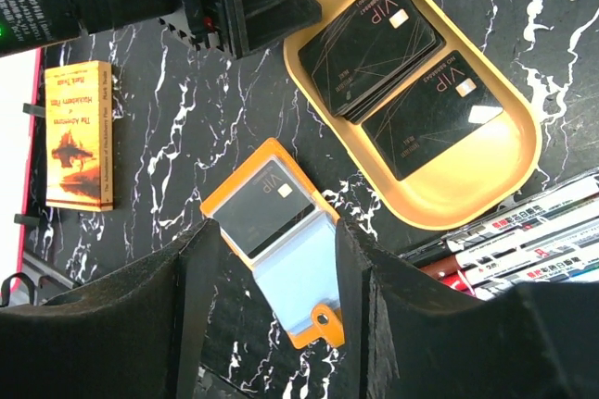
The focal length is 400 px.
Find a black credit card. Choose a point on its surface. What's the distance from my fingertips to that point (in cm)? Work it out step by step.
Where the fingertips would meet: at (274, 228), depth ~ 14.9 cm
Black credit card: at (438, 111), depth ~ 28.0 cm
Forward = object depth - fingertip depth = 28.0 - 14.9 = 13.1 cm
Right of the fingertips ~ 10.7 cm
Down from the fingertips ~ -6.6 cm
Straight-line distance = sqrt(forward**2 + right**2 + down**2) = sqrt(13.1**2 + 10.7**2 + (-6.6)**2) = 18.2 cm
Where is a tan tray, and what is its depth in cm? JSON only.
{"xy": [484, 168], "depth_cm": 26.3}
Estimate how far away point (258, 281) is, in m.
0.358
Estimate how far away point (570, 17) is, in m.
0.243
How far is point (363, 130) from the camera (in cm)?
30.7
